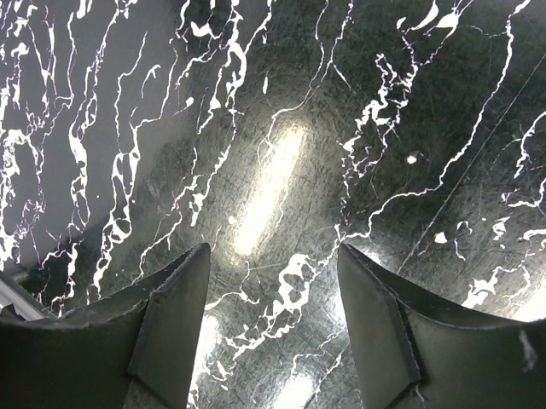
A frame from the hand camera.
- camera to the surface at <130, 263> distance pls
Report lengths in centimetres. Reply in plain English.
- In this image, the depth of the surface at <130, 263> is roughly 28.5 cm.
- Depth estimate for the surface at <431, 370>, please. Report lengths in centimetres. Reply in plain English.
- The surface at <431, 370> sits 6.2 cm from the camera.
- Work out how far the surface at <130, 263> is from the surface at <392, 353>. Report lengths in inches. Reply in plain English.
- The surface at <392, 353> lies at a distance from the surface at <130, 263> of about 10.0 in.
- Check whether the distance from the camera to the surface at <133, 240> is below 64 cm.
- Yes
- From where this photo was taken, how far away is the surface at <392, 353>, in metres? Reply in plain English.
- The distance from the camera to the surface at <392, 353> is 0.082 m.
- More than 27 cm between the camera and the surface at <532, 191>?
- No
